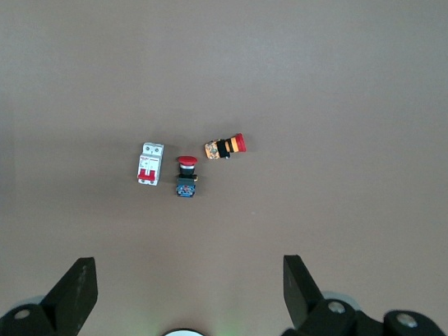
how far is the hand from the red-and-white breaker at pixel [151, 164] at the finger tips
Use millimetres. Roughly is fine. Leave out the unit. 434
